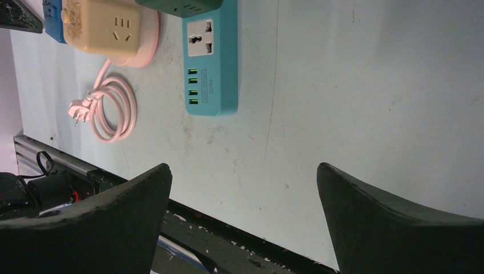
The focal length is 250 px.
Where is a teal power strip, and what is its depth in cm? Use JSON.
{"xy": [210, 37], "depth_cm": 23.7}
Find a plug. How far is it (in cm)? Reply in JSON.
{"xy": [79, 105], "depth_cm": 39.2}
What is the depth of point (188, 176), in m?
0.327
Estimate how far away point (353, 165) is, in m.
0.216
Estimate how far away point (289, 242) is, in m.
0.263
